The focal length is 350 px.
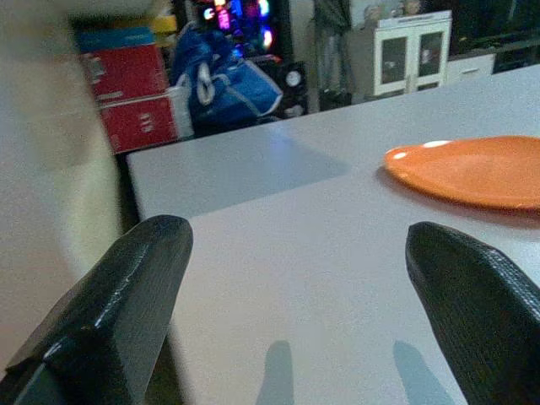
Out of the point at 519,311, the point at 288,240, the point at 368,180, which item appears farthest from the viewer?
the point at 368,180

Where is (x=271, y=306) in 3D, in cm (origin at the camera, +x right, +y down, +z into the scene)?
(-0.1, 7.8, 25.9)

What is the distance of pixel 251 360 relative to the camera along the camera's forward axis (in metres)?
0.218

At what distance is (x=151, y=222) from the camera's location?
8.9cm

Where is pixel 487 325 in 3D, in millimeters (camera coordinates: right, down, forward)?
(42, 24, 67)

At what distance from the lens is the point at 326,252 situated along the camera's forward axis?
31.5cm

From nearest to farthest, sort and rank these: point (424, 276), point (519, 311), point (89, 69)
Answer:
point (519, 311) → point (424, 276) → point (89, 69)

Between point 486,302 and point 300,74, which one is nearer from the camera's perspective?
point 486,302

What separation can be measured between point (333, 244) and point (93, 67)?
665mm

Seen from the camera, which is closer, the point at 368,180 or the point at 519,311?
the point at 519,311

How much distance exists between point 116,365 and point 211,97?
0.832m

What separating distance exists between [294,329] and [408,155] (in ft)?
1.133

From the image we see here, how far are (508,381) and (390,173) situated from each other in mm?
426

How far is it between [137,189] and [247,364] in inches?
15.45

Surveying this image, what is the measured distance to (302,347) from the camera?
0.220 meters

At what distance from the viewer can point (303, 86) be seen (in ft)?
3.925

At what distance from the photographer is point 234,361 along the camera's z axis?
8.63 inches

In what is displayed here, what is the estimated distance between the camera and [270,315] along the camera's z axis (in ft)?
0.827

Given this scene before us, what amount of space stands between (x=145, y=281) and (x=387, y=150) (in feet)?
1.731

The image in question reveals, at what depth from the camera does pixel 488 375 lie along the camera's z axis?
0.219ft

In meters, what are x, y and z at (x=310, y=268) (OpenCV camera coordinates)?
(0.032, 0.056, 0.296)

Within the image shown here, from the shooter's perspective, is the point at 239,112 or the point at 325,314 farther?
the point at 239,112

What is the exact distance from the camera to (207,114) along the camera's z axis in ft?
2.900
